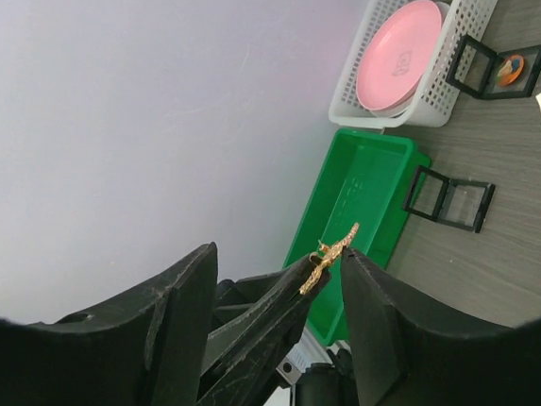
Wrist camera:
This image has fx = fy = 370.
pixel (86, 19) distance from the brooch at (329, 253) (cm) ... 61.4
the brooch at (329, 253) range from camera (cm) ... 16.9
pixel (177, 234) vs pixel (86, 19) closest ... pixel (86, 19)
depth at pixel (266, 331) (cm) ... 17.6
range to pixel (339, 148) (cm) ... 77.6
